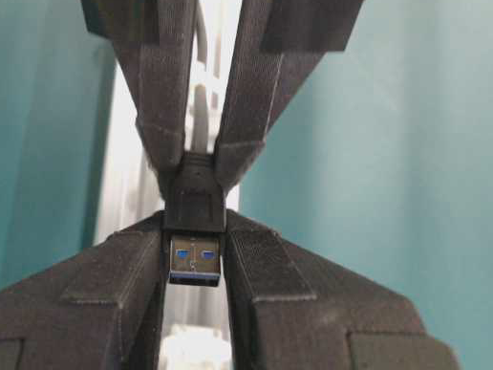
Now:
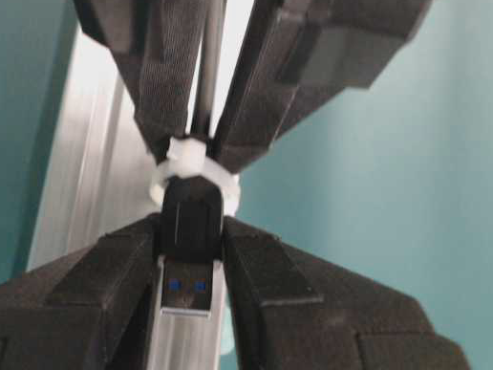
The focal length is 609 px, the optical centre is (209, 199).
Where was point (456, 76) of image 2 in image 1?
[416, 198]
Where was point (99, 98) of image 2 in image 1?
hidden
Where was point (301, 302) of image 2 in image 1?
on the gripper
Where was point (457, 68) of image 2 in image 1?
[417, 190]
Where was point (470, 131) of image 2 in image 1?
[430, 246]
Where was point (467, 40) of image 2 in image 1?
[425, 164]
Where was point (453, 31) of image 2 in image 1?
[412, 157]
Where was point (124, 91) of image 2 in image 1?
hidden
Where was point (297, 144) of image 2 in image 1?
hidden
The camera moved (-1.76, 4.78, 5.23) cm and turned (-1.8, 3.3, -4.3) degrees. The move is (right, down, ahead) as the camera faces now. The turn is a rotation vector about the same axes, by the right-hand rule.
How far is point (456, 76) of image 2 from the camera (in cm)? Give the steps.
In image 1: (416, 198)
Lens distortion: small
Corrected for the turn = (416, 198) rotated by (1.8, -3.3, 4.3) degrees = (378, 193)
Shift in y = 193 - 76 = 117 px
Pixels from centre = 193 - 199 = -6 px
Depth = (focal length * move down - pixels from centre * move ahead) / shift = (609 * 4.78 - (-6) * 5.23) / 117 = (2911.02 - (-31.38)) / 117 = 2942.4 / 117 = 25.1 cm
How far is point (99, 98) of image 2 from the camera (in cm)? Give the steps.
In image 1: hidden, so can't triangulate
Depth ≈ 20.4 cm
